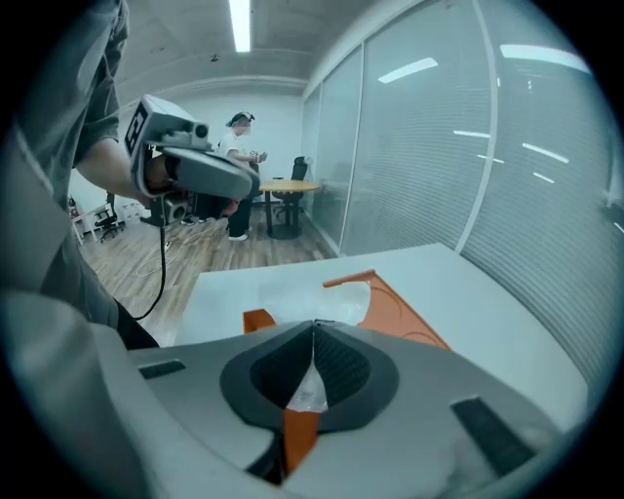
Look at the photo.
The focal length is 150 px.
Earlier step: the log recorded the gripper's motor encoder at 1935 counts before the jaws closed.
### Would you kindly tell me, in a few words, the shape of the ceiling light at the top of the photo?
Long and straight, like a bar

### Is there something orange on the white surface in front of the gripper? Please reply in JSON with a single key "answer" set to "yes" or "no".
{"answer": "yes"}

### Report the depth value at pixel x=339, y=239. In metres, please. Answer in JSON.
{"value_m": 1.76}

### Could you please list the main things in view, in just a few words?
People, tables, gripper, orange pieces, chair, glass partition

### What distance separates pixel x=366, y=205 from the camera in metres? Answer in JSON.
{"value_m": 1.23}

### How far does pixel x=320, y=273 sit from the point at x=409, y=317 in metres? Answer in JSON.
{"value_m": 0.23}

### The point at x=409, y=317 is how far from the camera in metres? Answer in JSON.
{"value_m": 0.19}

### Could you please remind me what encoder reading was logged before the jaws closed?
The encoder reading logged before the jaws closed was 1935 counts.

